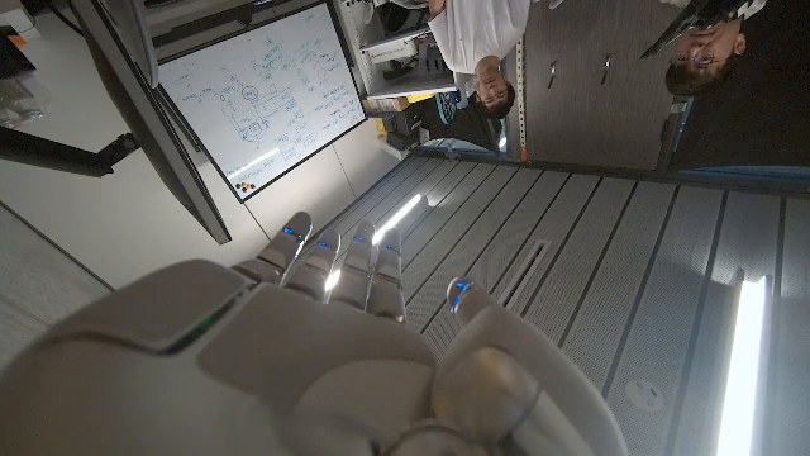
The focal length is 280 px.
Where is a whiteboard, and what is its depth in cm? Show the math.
Pixel: (260, 94)
Edges: (193, 136), (351, 75)
Apparent size = √((351 − 193)² + (136 − 75)²) = 169 px
Real size ≈ 109.8 cm
Depth = focal length × real size / apparent size = 280 × 109.8 / 169 = 181.9 cm
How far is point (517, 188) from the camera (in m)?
2.10
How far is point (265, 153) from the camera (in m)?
1.82
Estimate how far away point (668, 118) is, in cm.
151.1
